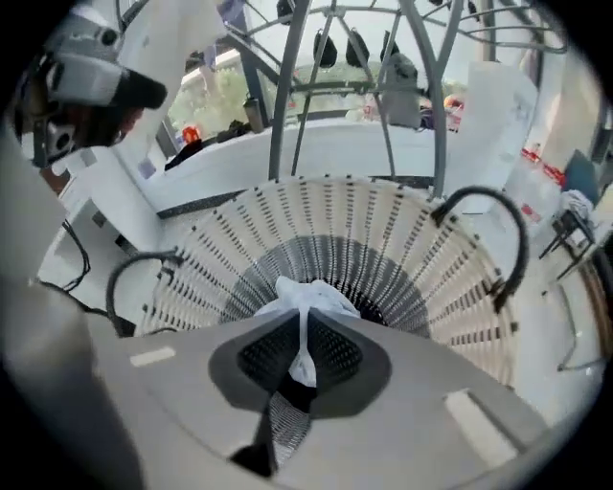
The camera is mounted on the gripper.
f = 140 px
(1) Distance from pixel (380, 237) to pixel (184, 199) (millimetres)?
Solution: 1296
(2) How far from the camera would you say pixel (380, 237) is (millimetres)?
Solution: 245
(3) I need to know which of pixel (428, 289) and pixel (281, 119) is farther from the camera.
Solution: pixel (281, 119)
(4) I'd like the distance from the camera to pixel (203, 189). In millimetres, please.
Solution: 857
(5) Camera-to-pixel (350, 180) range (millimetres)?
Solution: 220
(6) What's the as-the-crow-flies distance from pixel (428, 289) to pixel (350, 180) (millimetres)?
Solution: 214
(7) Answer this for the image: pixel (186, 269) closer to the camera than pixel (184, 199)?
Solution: Yep.
